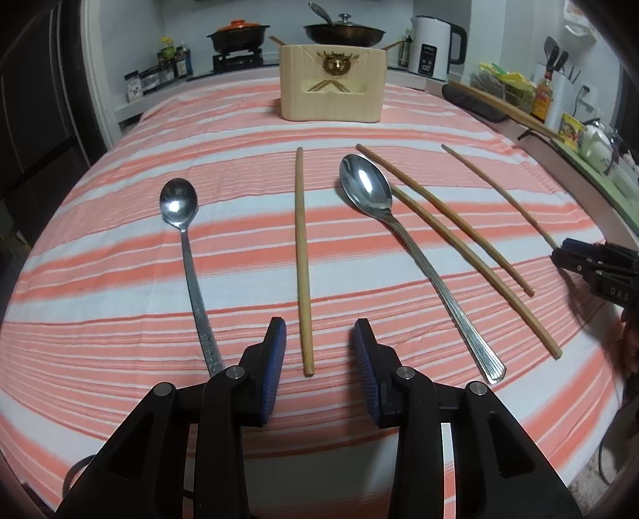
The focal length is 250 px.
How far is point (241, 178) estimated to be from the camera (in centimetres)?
22.0

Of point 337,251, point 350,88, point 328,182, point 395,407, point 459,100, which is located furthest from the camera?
point 459,100

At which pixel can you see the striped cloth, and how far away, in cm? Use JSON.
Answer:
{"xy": [119, 279], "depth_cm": 14.2}

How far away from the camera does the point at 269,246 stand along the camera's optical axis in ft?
0.535

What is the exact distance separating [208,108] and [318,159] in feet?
1.223

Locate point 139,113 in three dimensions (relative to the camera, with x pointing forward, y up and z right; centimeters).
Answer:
(51.8, 47.7, -56.2)

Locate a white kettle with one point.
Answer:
(433, 48)

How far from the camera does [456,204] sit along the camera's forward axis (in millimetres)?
200

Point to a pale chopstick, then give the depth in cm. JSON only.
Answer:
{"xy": [302, 260], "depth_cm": 15.6}

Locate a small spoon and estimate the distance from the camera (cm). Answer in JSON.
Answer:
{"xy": [187, 255], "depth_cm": 15.7}

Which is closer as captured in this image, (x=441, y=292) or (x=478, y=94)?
(x=441, y=292)

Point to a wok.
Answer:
(343, 34)

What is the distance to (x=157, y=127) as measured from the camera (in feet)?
1.242

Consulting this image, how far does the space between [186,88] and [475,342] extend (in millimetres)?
831

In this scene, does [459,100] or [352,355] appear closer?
[352,355]

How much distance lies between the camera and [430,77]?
1.870 feet

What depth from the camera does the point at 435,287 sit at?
141 millimetres

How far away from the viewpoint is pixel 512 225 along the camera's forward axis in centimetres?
18.7

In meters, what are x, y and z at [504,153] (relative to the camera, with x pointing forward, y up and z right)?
(0.310, 0.198, 0.333)

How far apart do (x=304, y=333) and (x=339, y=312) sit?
0.90 inches

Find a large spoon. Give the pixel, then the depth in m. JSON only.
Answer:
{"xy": [367, 186], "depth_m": 0.181}

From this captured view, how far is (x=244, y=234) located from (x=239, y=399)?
0.124 meters

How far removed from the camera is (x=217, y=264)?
0.500ft
